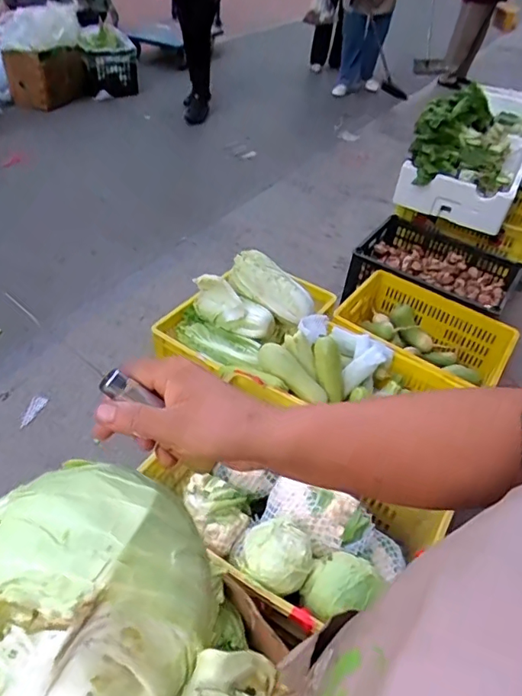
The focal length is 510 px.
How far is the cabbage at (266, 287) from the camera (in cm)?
156.9
